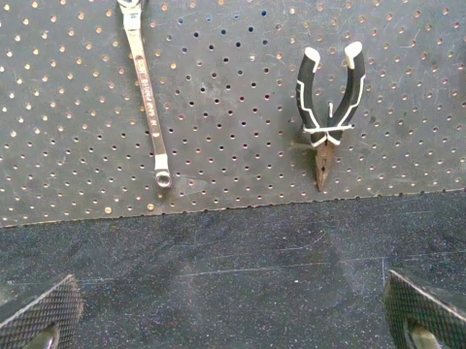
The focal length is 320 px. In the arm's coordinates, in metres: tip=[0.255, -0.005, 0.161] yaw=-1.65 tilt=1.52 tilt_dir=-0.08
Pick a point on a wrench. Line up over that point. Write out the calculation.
Wrench: at (136, 44)
Going straight down, the gripper lands: below the picture
Offset right in the picture ~ -0.093 m
Offset up in the picture ~ 0.242 m
Picture right, in the arm's axes = (cos(yaw), sin(yaw)) = (cos(-1.65), sin(-1.65)) = (-0.079, -0.997)
Picture up, in the arm's axes = (-sin(yaw), cos(yaw)) = (0.997, -0.079)
Move = offset right * picture right + offset up * picture up = -0.093 * (-0.079, -0.997) + 0.242 * (0.997, -0.079) = (0.249, 0.074) m
Goal = tip + move = (0.255, -0.005) + (0.249, 0.074) = (0.504, 0.069) m
Length of the move = sqrt(0.249**2 + 0.074**2) = 0.260 m
Lined up before moving (within 0.02 m)? 0.260 >= 0.02, so no
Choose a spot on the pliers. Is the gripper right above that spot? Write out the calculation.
Pliers: at (325, 132)
Going straight down, the gripper lands: below the picture
Offset right in the picture ~ 0.084 m
Offset up in the picture ~ 0.233 m
Picture right, in the arm's axes = (cos(yaw), sin(yaw)) = (cos(-1.65), sin(-1.65)) = (-0.079, -0.997)
Picture up, in the arm's axes = (-sin(yaw), cos(yaw)) = (0.997, -0.079)
Move = offset right * picture right + offset up * picture up = 0.084 * (-0.079, -0.997) + 0.233 * (0.997, -0.079) = (0.226, -0.102) m
Goal = tip + move = (0.255, -0.005) + (0.226, -0.102) = (0.481, -0.107) m
Length of the move = sqrt(0.226**2 + (-0.102)**2) = 0.248 m
Lined up (within 0.02 m)? 0.248 >= 0.02, so no
